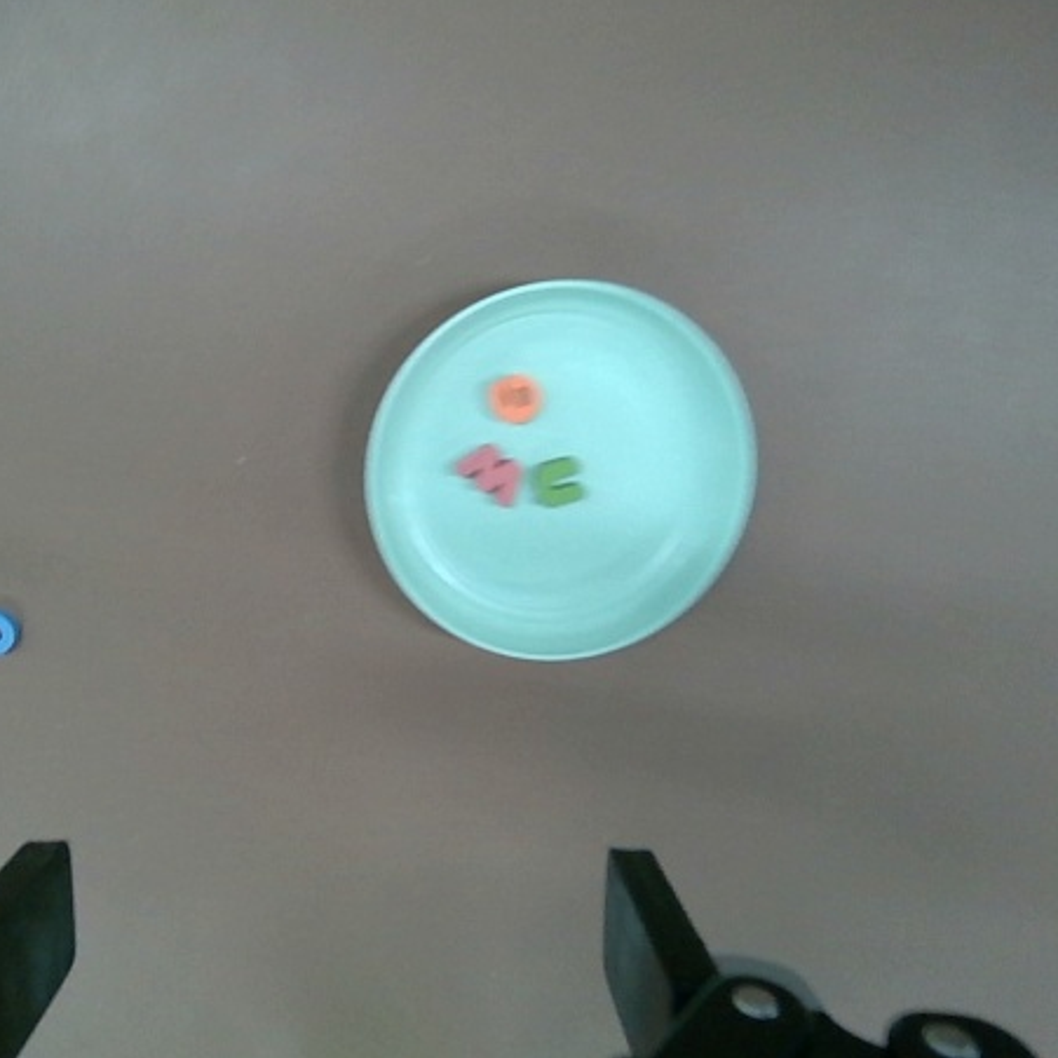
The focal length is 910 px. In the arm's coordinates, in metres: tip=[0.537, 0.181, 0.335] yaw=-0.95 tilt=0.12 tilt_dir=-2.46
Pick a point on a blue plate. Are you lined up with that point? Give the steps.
Blue plate: pixel (559, 580)
Where the gripper would land: (374, 512)
Offset right in the picture ~ 0.100 m
Offset up in the picture ~ -0.046 m
Picture right, in the arm's axes = (cos(yaw), sin(yaw)) = (cos(-0.95), sin(-0.95)) = (0.582, -0.813)
Picture up, in the arm's axes = (-sin(yaw), cos(yaw)) = (0.813, 0.582)
Move = offset right * picture right + offset up * picture up = 0.100 * (0.582, -0.813) + (-0.046) * (0.813, 0.582) = (0.021, -0.108) m
Goal = tip + move = (0.537, 0.181) + (0.021, -0.108) = (0.558, 0.073) m
Length of the move = sqrt(0.021**2 + (-0.108)**2) = 0.110 m
Lined up (within 0.02 m)? 0.110 >= 0.02, so no
